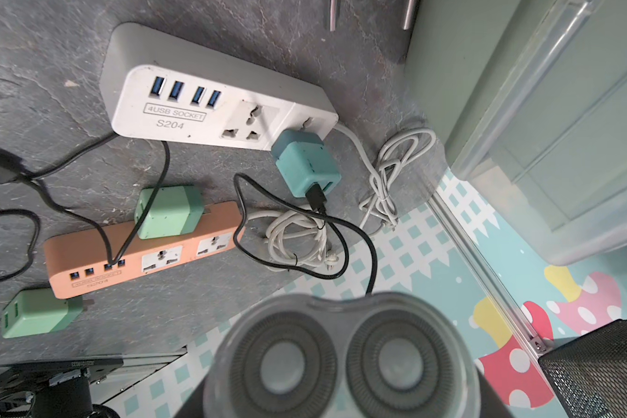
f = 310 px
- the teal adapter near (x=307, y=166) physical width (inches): 1.6
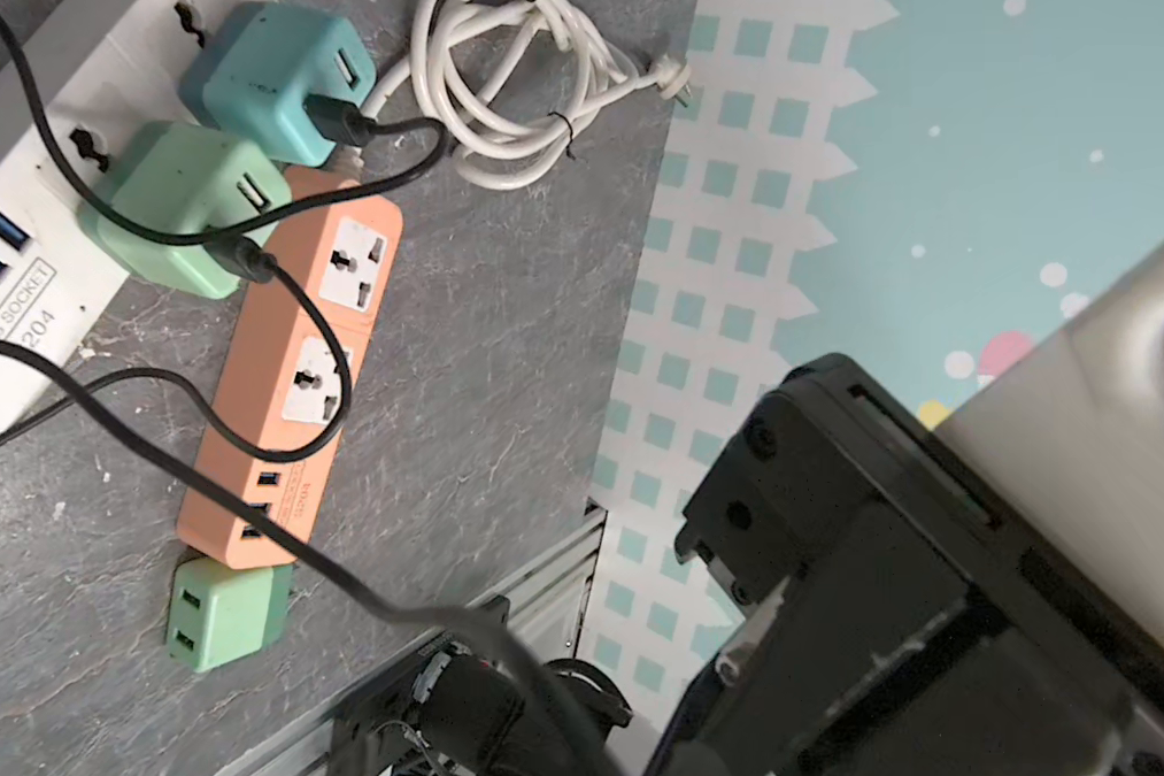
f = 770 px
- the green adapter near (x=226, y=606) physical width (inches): 1.9
